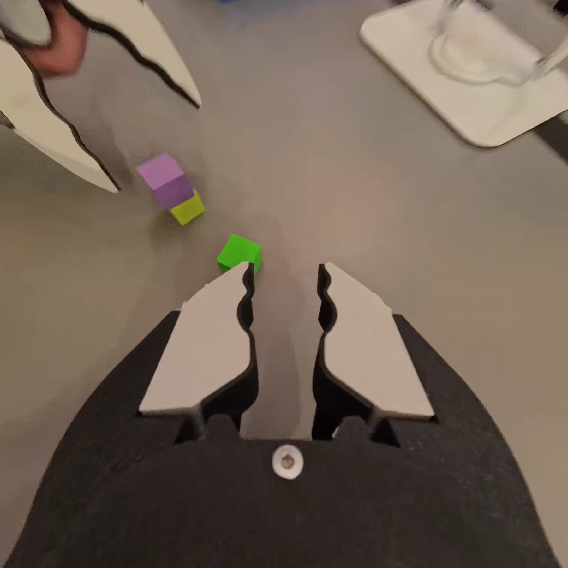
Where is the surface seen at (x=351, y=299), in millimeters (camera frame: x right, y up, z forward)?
(26, -6, 99)

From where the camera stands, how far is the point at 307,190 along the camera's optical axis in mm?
241

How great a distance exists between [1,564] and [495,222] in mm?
437

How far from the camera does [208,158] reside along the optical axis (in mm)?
249

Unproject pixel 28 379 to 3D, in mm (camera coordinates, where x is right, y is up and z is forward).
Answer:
(-183, -68, 184)

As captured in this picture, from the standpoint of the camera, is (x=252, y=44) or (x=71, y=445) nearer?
(x=71, y=445)

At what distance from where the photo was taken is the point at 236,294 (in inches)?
3.97

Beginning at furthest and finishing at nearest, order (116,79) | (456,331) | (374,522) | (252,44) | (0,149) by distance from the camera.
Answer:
1. (252,44)
2. (116,79)
3. (0,149)
4. (456,331)
5. (374,522)

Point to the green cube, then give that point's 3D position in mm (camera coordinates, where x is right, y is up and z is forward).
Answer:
[239, 254], at (-33, 23, 192)

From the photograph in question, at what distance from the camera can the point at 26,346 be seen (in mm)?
191

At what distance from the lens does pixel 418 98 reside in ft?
0.92

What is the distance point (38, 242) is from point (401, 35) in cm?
44.9

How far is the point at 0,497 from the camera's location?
162 millimetres

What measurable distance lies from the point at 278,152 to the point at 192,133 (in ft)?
0.29

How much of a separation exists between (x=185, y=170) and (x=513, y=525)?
285 millimetres

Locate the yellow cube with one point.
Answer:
(188, 209)

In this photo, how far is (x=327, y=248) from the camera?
0.22 meters

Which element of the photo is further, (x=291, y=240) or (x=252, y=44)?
(x=252, y=44)

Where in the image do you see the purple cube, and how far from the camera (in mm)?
(166, 180), 181 mm

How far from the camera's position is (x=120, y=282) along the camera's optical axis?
0.21 m
